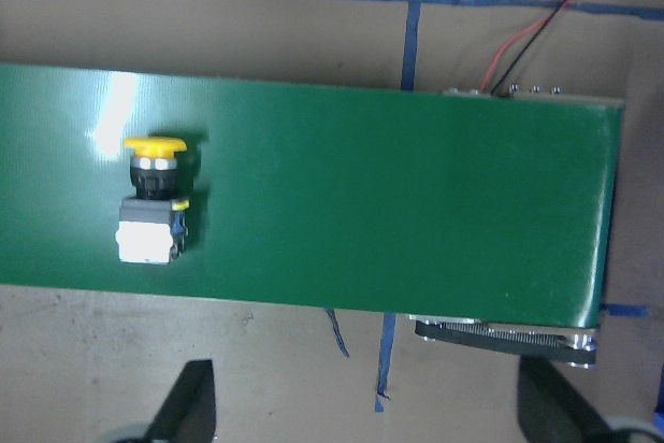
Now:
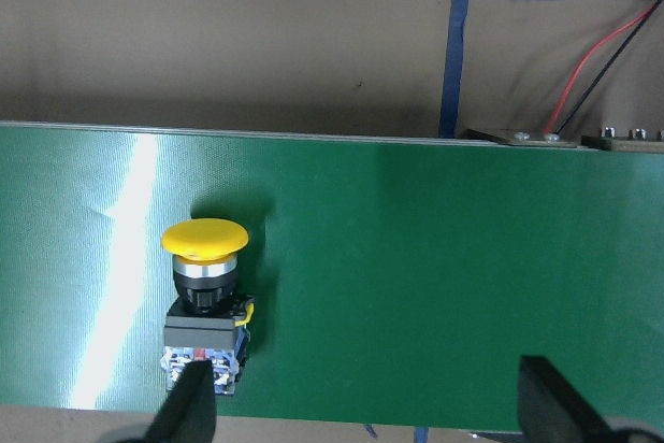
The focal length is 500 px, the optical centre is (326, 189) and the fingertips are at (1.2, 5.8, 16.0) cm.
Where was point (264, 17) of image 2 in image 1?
[271, 12]
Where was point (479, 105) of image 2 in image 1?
[429, 83]
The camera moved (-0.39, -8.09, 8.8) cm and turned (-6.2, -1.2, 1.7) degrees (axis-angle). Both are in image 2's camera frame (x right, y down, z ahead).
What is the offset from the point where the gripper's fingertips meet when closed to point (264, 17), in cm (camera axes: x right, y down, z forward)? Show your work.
Same point in image 1: (271, 12)
Lens distortion: small
Corrected for the turn = (271, 12) rotated by (6.2, 1.2, -1.7) degrees = (273, -49)
Parallax in y = -49 − 17 = -66 px
Pixels from centre = -49 − 189 = -238 px
Depth = (focal length × move down − pixels from centre × move ahead) ÷ parallax = (500 × (-8.09) − (-238) × 8.8) ÷ (-66) = (-4045 − (-2094.4)) ÷ (-66) = -1950.6 ÷ (-66) = 29.6 cm
Right of the camera = (x − centre x) × depth ÷ focal length = (264 − 326) × 29.6 ÷ 500 = -3.7 cm
Down from the camera = (y − centre y) × depth ÷ focal length = (17 − 189) × 29.6 ÷ 500 = -10.2 cm
From the fingertips = (right, down, depth) − fingertips = (-3.7, -10.2, 29.6) − (1.2, 5.8, 16.0) = (-4.9, -16.0, 13.6) cm
If I closed now, would that point be between the fingertips? no
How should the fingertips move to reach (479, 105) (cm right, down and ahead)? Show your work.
Same point in image 1: (429, 83)
Lens distortion: small
Corrected for the turn = (429, 83) rotated by (6.2, 1.2, -1.7) degrees = (439, 21)
Parallax in y = 21 − 105 = -84 px
Pixels from centre = 21 − 189 = -168 px
Depth = (focal length × move down − pixels from centre × move ahead) ÷ parallax = (500 × (-8.09) − (-168) × 8.8) ÷ (-84) = (-4045 − (-1478.4)) ÷ (-84) = -2566.6 ÷ (-84) = 30.6 cm
Right of the camera = (x − centre x) × depth ÷ focal length = (479 − 326) × 30.6 ÷ 500 = 9.4 cm
Down from the camera = (y − centre y) × depth ÷ focal length = (105 − 189) × 30.6 ÷ 500 = -5.1 cm
From the fingertips = (right, down, depth) − fingertips = (9.4, -5.1, 30.6) − (1.2, 5.8, 16.0) = (8.2, -10.9, 14.6) cm
If I closed now, would that point be between the fingertips? no
